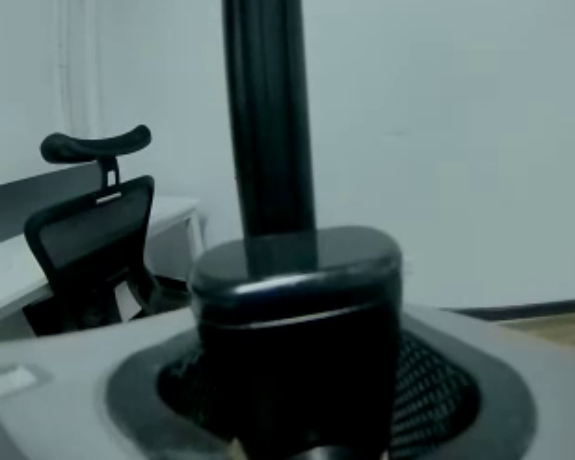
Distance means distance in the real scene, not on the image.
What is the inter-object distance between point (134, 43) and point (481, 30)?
180.5 centimetres

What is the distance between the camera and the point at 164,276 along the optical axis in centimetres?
187.8

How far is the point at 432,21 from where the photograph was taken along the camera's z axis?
84.8 centimetres

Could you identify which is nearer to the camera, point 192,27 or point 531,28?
point 531,28

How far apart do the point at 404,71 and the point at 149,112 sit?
1.361m

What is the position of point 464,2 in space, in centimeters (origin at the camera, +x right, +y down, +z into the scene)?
(72.9, -90.8, 77.0)

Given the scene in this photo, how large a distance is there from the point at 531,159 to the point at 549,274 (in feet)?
2.048

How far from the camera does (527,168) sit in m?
0.954

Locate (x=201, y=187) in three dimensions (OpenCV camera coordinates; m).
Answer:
(-0.465, -0.219, 1.496)

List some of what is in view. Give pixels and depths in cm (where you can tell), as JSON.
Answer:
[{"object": "black round fitting", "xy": [294, 339]}, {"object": "black office chair", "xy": [90, 218], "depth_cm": 82.9}]

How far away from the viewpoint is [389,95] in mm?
1030

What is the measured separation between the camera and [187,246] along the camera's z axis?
1696mm

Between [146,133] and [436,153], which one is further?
[436,153]

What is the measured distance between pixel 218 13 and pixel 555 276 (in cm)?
217.0

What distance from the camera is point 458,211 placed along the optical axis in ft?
3.699

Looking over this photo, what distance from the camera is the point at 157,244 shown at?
5.875 feet

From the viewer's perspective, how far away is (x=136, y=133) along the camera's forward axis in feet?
2.765
